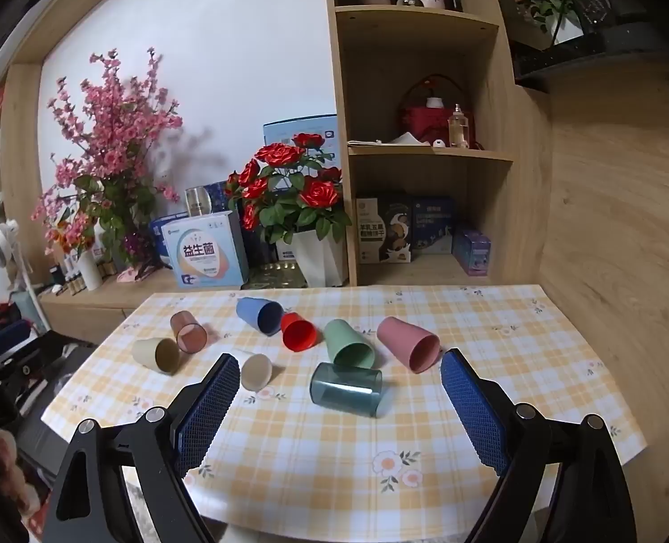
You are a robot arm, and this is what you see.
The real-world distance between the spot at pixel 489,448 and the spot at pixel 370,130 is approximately 949 millimeters.
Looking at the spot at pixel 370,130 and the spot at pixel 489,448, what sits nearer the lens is the spot at pixel 489,448.
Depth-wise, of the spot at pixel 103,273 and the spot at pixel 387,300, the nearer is the spot at pixel 387,300.
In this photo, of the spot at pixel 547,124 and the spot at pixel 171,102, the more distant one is the spot at pixel 171,102.
